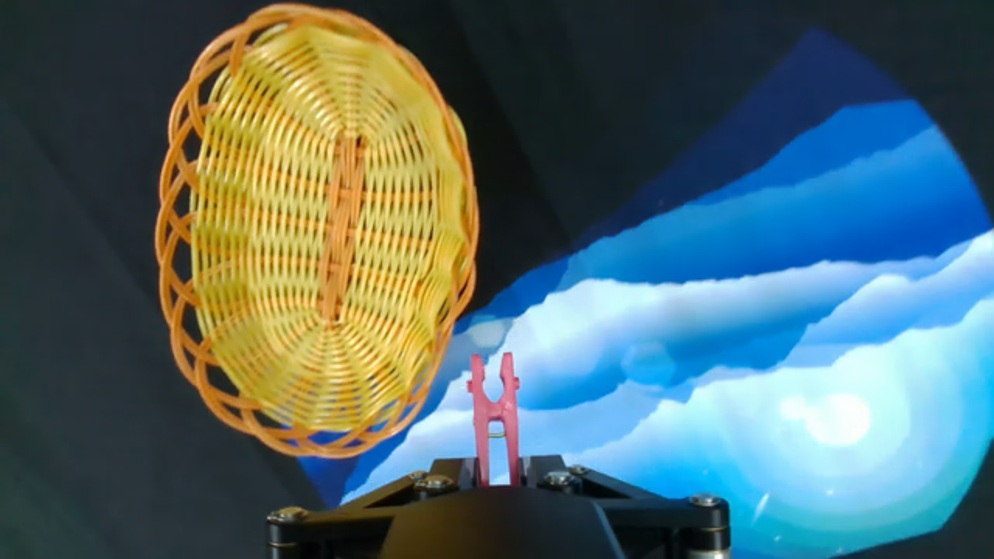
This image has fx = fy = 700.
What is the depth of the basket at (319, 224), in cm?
32.7
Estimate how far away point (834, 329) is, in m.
0.318
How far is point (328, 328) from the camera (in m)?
0.363
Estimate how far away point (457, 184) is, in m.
0.301
